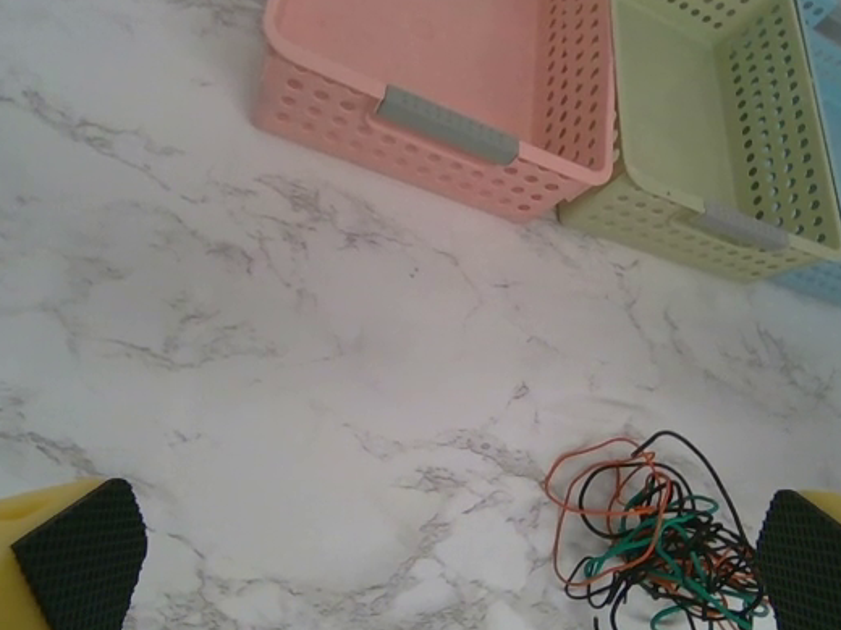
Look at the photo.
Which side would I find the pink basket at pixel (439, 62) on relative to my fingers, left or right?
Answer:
Left.
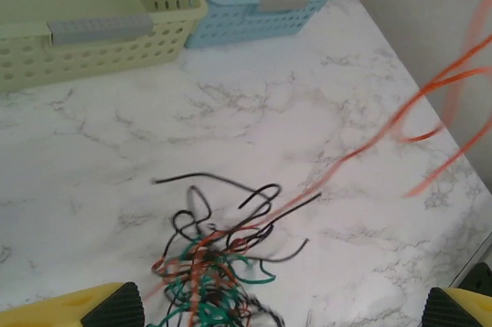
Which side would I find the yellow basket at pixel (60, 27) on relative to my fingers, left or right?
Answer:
Left.
